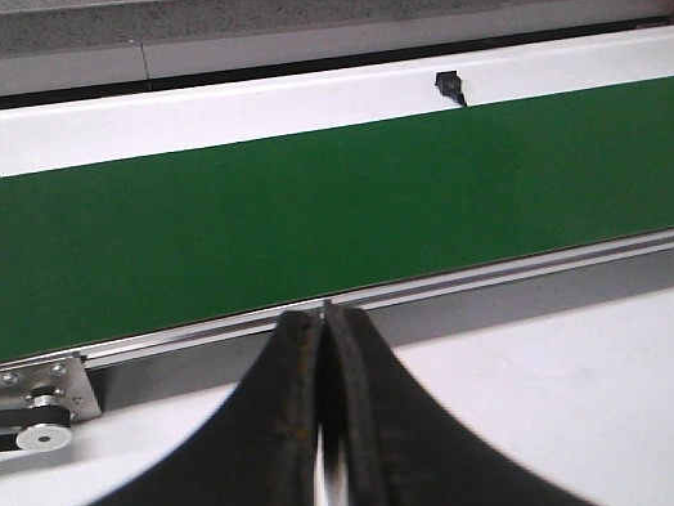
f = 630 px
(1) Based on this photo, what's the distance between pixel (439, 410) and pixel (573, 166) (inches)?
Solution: The distance is about 15.9 inches.
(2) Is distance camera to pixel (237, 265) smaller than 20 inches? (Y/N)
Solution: Y
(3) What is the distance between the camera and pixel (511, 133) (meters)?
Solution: 0.469 meters or so.
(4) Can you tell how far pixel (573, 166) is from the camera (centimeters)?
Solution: About 44.7 centimeters.
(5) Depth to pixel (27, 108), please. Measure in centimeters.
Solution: It's roughly 58.1 centimeters from the lens.
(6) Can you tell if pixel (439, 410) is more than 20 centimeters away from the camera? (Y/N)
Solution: N
